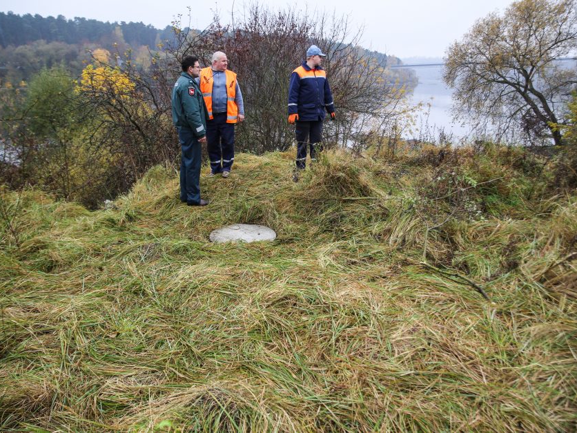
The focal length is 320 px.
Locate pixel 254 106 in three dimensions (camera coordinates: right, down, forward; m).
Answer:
(-1.02, -3.28, 9.63)

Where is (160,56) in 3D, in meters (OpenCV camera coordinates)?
(-3.24, -4.04, 8.18)

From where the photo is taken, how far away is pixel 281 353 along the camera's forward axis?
2.07m

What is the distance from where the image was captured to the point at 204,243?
3541mm

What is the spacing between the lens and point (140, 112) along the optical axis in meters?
8.52

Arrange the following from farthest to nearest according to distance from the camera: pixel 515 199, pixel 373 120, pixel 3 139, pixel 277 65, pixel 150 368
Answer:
pixel 373 120
pixel 277 65
pixel 3 139
pixel 515 199
pixel 150 368

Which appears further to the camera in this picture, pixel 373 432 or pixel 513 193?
pixel 513 193

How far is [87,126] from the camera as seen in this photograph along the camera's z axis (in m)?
9.26

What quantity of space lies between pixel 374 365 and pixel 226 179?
3892 mm

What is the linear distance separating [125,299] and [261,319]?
1.15m

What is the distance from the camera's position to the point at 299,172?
507 cm

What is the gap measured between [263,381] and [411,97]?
50.3ft

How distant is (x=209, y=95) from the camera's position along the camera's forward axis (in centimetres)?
480

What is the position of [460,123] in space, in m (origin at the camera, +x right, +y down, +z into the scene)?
(8.89, -4.78, 16.88)

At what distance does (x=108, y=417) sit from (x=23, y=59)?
167ft

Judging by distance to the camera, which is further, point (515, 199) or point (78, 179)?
point (78, 179)

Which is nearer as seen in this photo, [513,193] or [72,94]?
[513,193]

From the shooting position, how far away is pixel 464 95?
16630mm

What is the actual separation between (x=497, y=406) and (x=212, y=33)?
9.73 metres

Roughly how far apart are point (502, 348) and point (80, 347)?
8.55ft

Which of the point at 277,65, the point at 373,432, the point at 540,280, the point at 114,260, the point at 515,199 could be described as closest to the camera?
the point at 373,432

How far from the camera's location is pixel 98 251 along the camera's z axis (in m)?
3.28

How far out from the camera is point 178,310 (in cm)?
247
